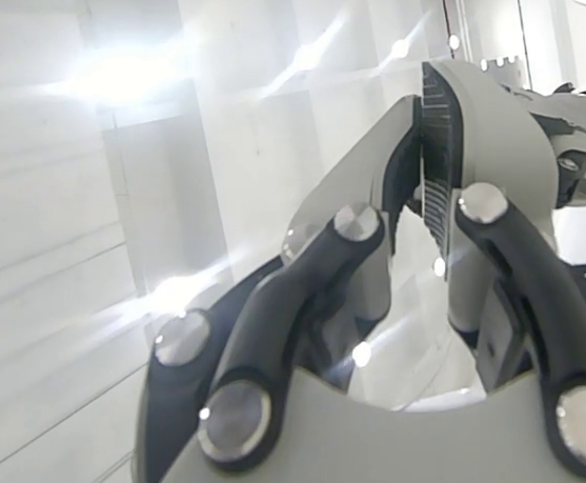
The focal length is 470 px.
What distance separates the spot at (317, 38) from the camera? 577.8 centimeters.
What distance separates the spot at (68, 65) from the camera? 444.9 centimeters.
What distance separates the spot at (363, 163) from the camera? 10.1 centimeters.
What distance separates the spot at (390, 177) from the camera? 9.8 centimeters.
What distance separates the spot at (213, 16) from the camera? 501.8 centimeters.
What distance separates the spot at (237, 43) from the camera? 519.8 centimeters.
